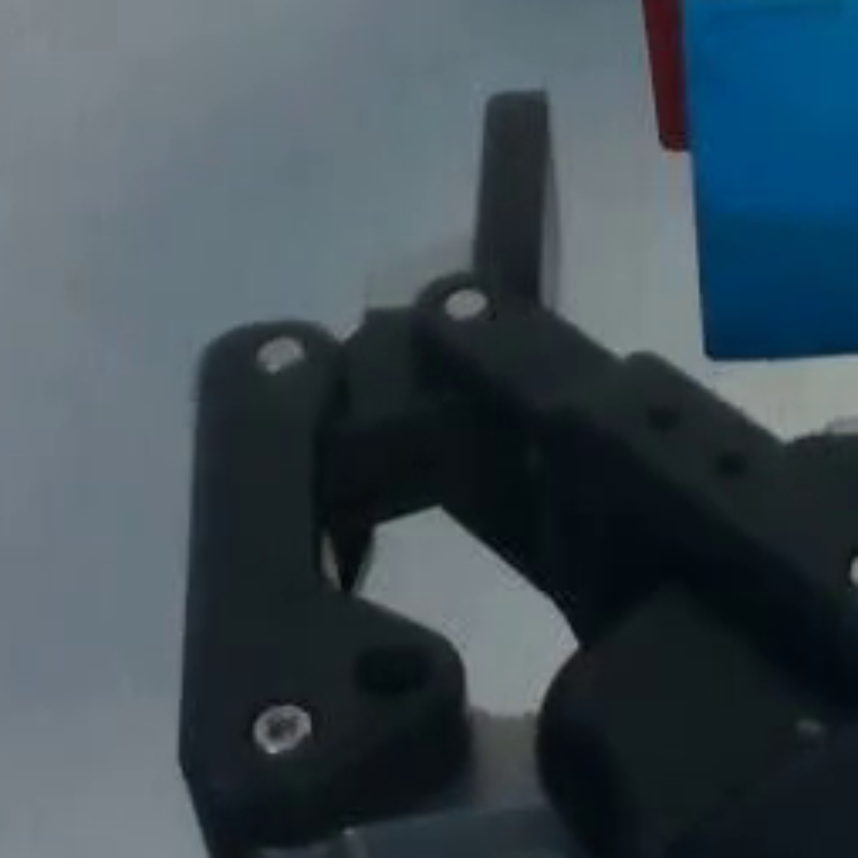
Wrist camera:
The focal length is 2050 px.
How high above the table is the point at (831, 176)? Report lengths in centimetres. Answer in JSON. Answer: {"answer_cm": 10.1}
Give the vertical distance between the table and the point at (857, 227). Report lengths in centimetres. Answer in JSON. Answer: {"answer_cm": 10.1}
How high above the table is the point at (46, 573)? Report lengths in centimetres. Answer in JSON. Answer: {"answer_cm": 0.0}
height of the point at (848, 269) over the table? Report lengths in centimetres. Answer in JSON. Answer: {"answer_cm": 10.1}
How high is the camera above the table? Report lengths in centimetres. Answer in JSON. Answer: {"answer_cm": 29.2}
